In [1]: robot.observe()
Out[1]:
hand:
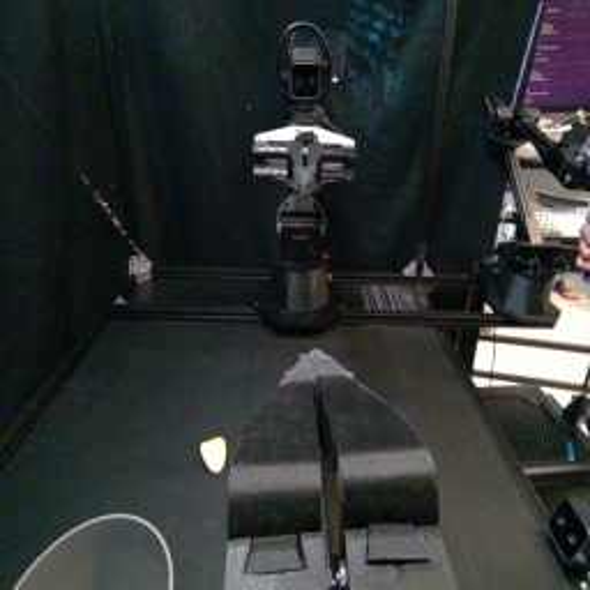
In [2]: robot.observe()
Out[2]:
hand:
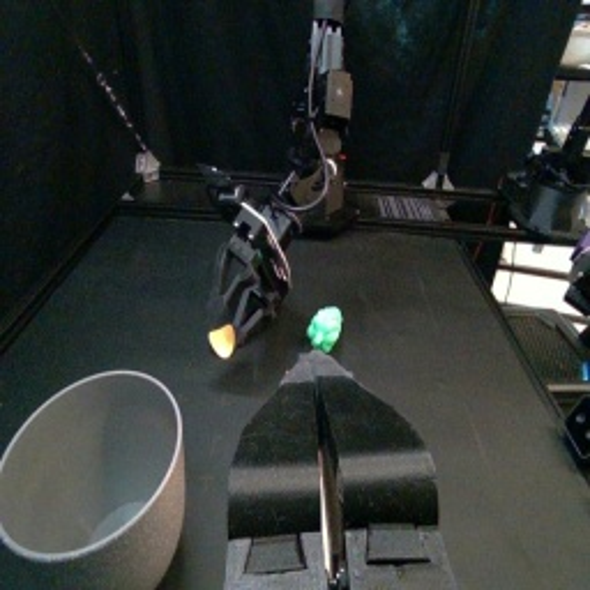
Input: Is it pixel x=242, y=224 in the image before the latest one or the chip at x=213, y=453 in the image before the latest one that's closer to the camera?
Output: The chip at x=213, y=453 in the image before the latest one.
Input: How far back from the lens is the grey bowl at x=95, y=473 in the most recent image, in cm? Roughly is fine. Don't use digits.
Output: Thirty centimetres.
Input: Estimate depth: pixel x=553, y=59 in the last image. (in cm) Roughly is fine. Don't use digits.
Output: Seventy-eight centimetres.
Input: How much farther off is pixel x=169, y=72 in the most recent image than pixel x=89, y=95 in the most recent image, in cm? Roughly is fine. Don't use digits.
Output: Seventeen centimetres.
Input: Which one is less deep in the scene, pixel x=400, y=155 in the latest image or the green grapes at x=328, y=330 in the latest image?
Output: The green grapes at x=328, y=330 in the latest image.
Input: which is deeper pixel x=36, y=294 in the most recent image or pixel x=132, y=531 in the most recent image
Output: Pixel x=36, y=294 in the most recent image.
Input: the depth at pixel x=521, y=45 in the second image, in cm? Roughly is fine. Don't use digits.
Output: Seventy-eight centimetres.
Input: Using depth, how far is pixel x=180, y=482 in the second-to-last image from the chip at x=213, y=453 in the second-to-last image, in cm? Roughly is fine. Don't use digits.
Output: Five centimetres.
